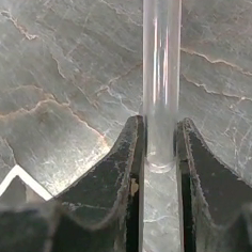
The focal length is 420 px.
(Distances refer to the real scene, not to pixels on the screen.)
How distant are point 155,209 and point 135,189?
0.185 meters

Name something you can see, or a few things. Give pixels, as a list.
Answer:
- clear test tube [160, 46]

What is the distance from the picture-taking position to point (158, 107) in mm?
147

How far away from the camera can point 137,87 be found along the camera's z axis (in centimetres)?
29.5

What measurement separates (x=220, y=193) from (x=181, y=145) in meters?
0.036

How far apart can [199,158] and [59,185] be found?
0.637ft

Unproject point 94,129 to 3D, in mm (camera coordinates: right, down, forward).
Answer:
(-21, 2, 293)

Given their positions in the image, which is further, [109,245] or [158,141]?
[158,141]

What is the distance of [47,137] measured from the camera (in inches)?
11.64

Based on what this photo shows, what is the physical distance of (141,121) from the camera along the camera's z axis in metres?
0.147

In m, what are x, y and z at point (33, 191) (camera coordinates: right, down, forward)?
(-0.060, 0.042, 0.289)

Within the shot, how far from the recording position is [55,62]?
0.306m

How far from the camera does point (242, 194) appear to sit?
8.3 centimetres

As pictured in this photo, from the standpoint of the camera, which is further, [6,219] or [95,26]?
[95,26]

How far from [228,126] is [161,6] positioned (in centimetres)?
15.8

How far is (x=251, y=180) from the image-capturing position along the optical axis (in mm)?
272

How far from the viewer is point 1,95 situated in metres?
0.306

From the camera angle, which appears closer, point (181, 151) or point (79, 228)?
point (79, 228)
